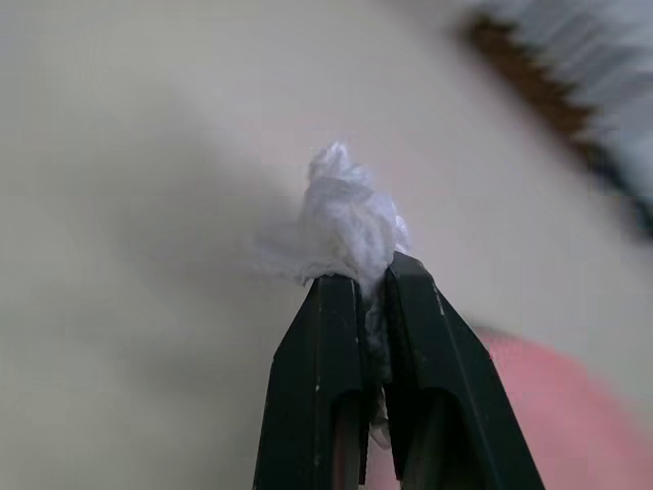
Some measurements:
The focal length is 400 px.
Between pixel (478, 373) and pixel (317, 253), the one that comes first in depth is pixel (478, 373).
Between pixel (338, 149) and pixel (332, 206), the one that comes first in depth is pixel (332, 206).
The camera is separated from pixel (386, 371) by 7.1 centimetres.
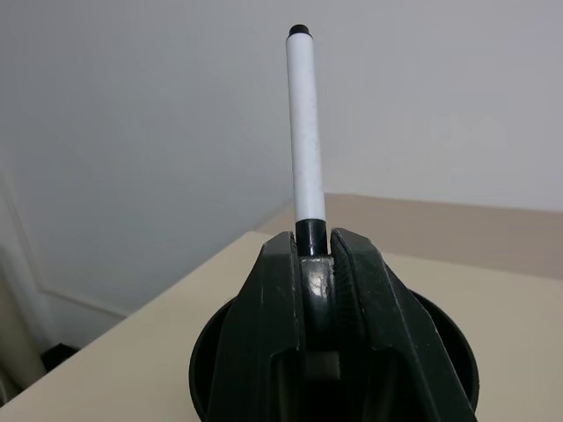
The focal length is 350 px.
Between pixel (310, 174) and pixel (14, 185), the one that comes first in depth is pixel (310, 174).
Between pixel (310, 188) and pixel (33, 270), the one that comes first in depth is pixel (310, 188).
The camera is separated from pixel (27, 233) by 101.5 centimetres.
